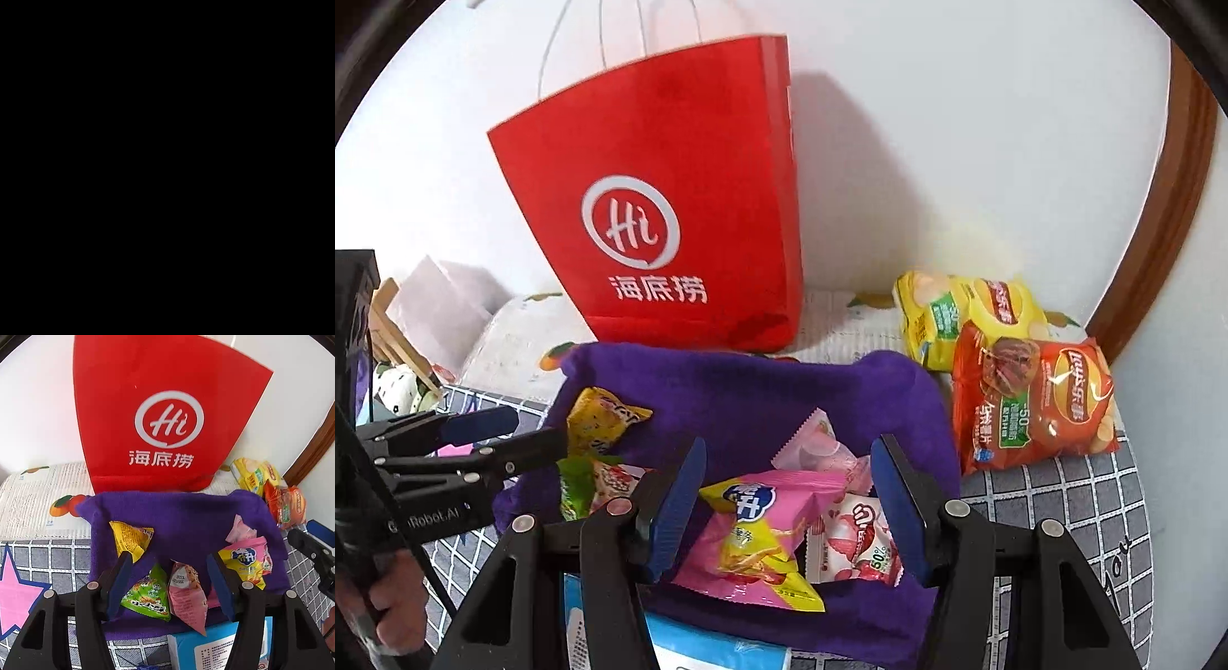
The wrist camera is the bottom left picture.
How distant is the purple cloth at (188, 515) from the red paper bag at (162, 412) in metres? 0.174
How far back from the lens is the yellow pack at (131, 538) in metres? 0.186
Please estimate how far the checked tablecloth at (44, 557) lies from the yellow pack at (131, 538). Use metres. 0.157
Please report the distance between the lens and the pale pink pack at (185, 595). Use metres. 0.154
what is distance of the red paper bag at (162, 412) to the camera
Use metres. 0.162
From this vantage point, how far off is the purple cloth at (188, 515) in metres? 0.273
